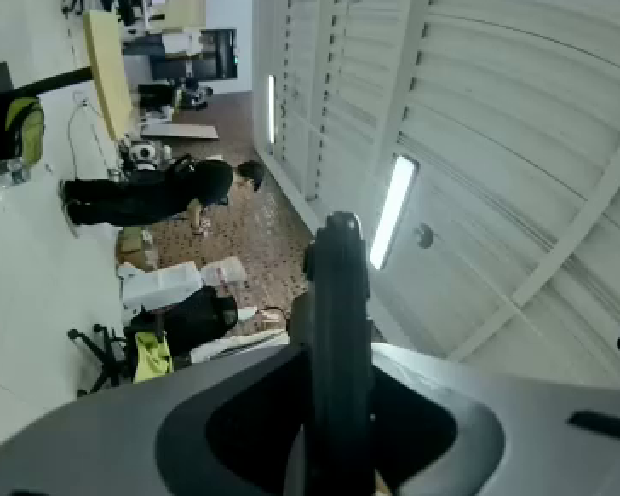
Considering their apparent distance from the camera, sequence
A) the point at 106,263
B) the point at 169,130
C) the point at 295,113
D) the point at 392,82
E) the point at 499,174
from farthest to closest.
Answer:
1. the point at 169,130
2. the point at 295,113
3. the point at 106,263
4. the point at 392,82
5. the point at 499,174

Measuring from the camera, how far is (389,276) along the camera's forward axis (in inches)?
121.41

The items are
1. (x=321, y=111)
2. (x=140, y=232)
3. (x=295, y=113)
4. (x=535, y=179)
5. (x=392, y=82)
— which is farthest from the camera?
(x=295, y=113)

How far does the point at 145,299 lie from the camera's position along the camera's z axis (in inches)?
96.89

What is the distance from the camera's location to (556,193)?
47.16 inches

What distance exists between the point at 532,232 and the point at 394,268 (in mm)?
1644

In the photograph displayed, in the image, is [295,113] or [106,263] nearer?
[106,263]

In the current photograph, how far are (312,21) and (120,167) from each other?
3419 mm

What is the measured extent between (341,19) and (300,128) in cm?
195.6

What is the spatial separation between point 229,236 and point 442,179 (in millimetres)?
2795

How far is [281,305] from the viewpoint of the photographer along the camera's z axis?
2.89m

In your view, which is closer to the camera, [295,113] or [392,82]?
[392,82]

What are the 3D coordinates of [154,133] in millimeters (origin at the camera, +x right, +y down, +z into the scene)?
(-3546, -2487, 4957)

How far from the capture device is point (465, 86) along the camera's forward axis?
147.6 centimetres

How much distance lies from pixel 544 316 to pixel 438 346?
1.36 metres

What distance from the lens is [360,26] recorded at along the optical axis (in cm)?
212.3

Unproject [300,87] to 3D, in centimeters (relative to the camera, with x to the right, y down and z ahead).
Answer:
(-16.9, -258.3, 367.8)

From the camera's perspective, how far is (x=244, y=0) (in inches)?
206.69

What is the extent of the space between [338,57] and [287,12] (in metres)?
1.85

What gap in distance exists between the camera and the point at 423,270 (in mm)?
2521

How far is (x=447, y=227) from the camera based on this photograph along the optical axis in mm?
2098

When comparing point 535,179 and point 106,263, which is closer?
point 535,179

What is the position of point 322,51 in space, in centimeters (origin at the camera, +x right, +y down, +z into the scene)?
(14.6, -247.5, 270.7)
